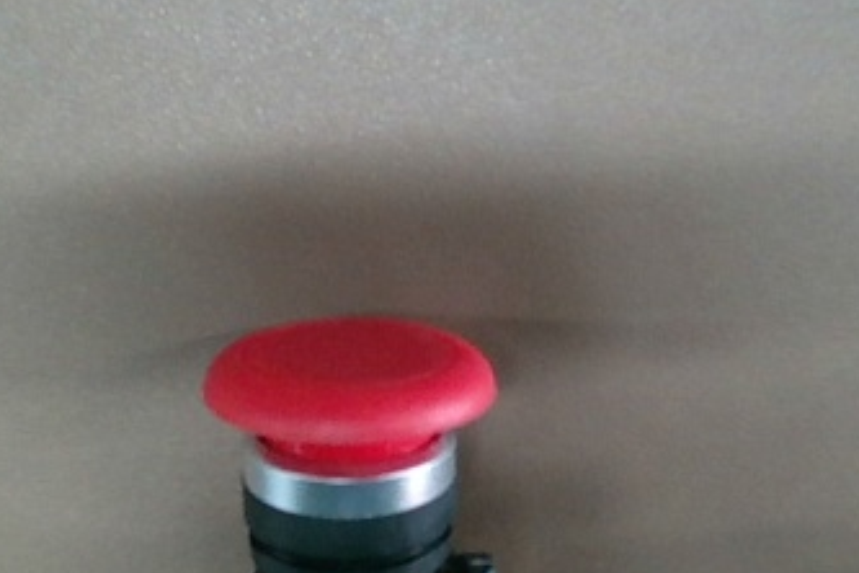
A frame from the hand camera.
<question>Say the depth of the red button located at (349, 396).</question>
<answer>0.130 m</answer>
